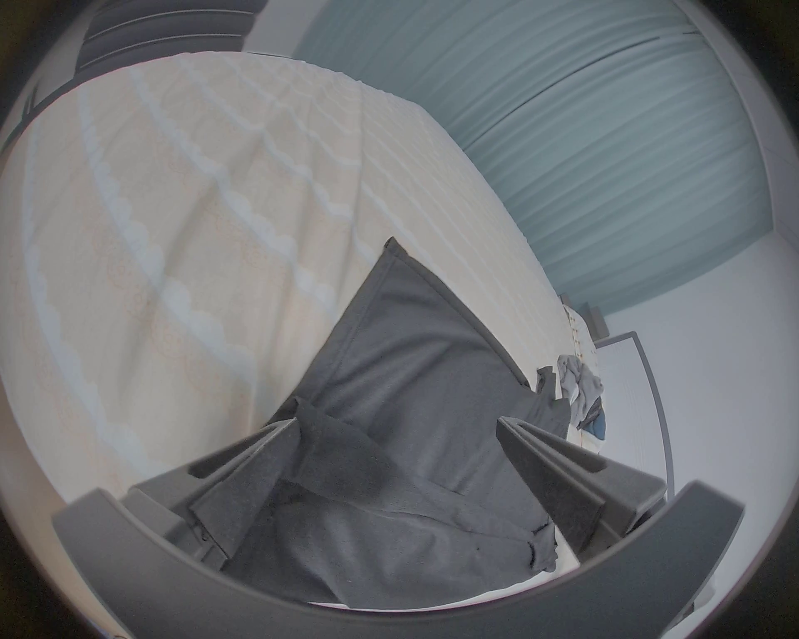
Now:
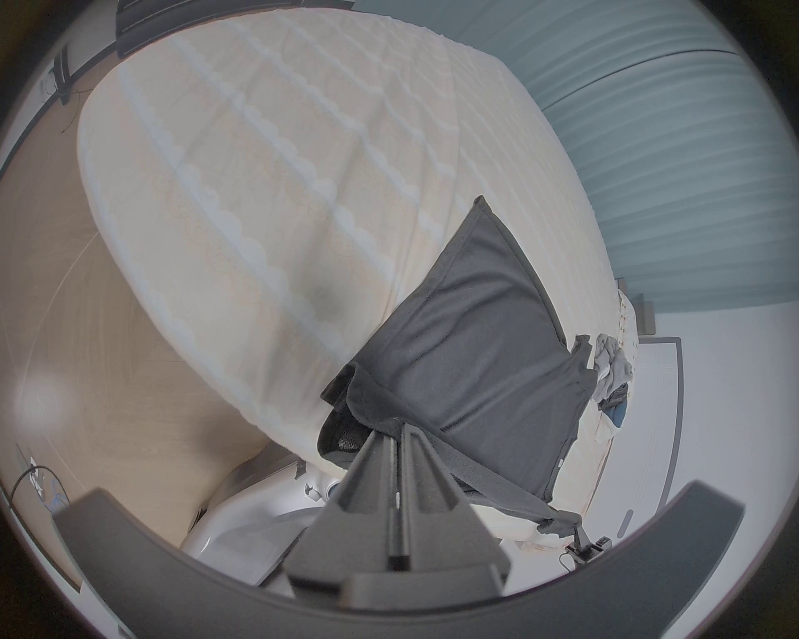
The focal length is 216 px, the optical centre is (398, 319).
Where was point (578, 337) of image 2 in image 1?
[540, 371]
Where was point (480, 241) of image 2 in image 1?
[396, 296]
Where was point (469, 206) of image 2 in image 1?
[377, 253]
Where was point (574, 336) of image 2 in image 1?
[535, 371]
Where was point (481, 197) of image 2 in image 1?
[392, 239]
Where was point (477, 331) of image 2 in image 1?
[409, 423]
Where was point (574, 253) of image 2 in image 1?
[514, 283]
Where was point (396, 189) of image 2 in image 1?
[261, 244]
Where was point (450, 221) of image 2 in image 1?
[348, 276]
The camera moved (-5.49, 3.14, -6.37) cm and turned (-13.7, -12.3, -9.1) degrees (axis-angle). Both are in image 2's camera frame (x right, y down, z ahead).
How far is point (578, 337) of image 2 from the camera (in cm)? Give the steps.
Same point in image 1: (540, 371)
Lens distortion: too large to triangulate
Estimated depth ≈ 43.2 cm
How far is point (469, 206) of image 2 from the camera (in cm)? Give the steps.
Same point in image 1: (377, 253)
Lens distortion: too large to triangulate
Estimated depth ≈ 25.2 cm
